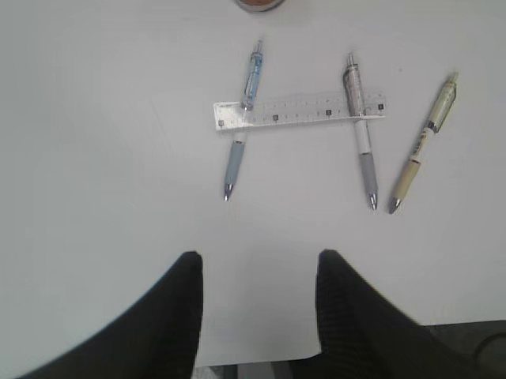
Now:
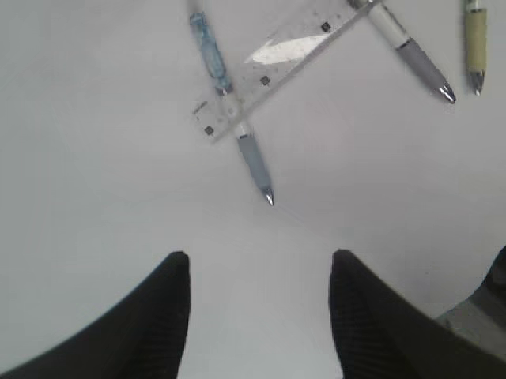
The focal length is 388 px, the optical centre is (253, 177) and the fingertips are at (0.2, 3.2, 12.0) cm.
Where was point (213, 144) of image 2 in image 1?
[218, 133]
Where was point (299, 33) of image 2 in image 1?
[311, 104]
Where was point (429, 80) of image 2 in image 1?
[368, 185]
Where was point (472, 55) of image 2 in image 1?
[399, 187]
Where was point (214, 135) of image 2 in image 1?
[222, 128]
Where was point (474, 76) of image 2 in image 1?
[393, 201]
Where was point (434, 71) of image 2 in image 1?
[373, 181]
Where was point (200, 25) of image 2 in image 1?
[257, 61]
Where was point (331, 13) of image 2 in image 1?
[336, 106]
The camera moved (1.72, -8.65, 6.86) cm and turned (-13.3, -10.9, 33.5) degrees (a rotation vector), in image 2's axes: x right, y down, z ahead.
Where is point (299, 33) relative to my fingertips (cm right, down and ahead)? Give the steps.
In image 1: (311, 104)
Lens distortion: small
Corrected for the turn = (311, 104) rotated by (13.3, 10.9, -33.5) degrees = (309, -41)
Disparity in y = -41 - 33 = -74 px
Pixels from centre = -41 - 177 = -218 px
Depth = (focal length * move down - pixels from centre * move ahead) / disparity = (388 * (-8.65) - (-218) * 6.86) / (-74) = (-3356.2 - (-1495.48)) / (-74) = -1860.72 / (-74) = 25.1 cm
Right of the camera = (x - centre x) * depth / focal length = (299 - 253) * 25.1 / 388 = 3.0 cm
Down from the camera = (y - centre y) * depth / focal length = (33 - 177) * 25.1 / 388 = -9.3 cm
From the fingertips = (right, down, depth) - fingertips = (3.0, -9.3, 25.1) - (0.2, 3.2, 12.0) = (2.8, -12.5, 13.1) cm
Between the fingers? no
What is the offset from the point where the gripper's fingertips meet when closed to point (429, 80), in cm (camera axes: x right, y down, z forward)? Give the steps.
In image 1: (368, 185)
Lens distortion: small
Corrected for the turn = (368, 185) rotated by (13.3, 10.9, -33.5) degrees = (413, -1)
Disparity in y = -1 - 80 = -81 px
Pixels from centre = -1 - 177 = -178 px
Depth = (focal length * move down - pixels from centre * move ahead) / disparity = (388 * (-8.65) - (-178) * 6.86) / (-81) = (-3356.2 - (-1221.08)) / (-81) = -2135.12 / (-81) = 26.4 cm
Right of the camera ≈ 11.8 cm
Down from the camera ≈ -6.5 cm
From the fingertips = (right, down, depth) - fingertips = (11.8, -6.5, 26.4) - (0.2, 3.2, 12.0) = (11.6, -9.7, 14.4) cm
Between the fingers? no
